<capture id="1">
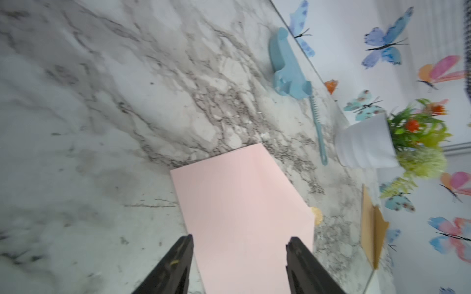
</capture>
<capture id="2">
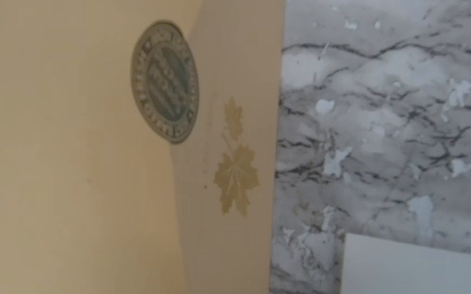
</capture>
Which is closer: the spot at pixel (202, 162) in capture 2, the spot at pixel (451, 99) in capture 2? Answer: spot at pixel (202, 162) in capture 2
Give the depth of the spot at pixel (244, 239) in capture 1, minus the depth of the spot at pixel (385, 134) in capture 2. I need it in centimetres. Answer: 5.0
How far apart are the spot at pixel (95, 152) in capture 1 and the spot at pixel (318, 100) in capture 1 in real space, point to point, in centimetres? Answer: 46.7
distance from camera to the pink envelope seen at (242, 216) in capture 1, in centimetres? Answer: 19.3
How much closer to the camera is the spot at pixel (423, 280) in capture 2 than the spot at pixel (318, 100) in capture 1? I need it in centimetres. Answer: 31.4
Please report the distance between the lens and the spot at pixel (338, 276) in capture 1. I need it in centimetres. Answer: 32.1
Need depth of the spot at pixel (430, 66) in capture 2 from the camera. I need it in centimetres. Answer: 14.6
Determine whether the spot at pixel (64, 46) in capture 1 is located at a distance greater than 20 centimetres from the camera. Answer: no
